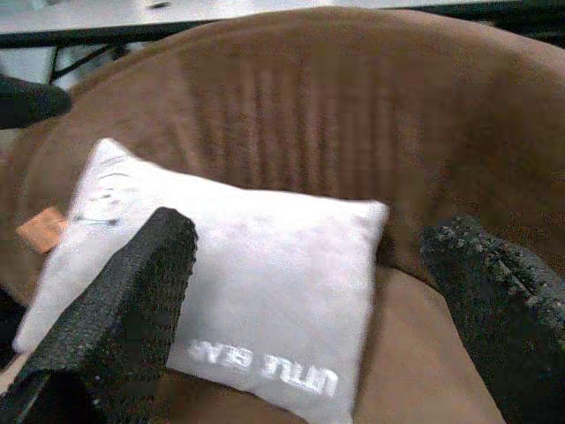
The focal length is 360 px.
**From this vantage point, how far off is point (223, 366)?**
I'd say 14.6 inches.

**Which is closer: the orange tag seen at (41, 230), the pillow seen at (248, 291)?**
Should be the pillow.

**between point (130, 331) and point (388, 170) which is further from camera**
Point (388, 170) is further.

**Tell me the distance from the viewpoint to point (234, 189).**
18.0 inches, roughly.

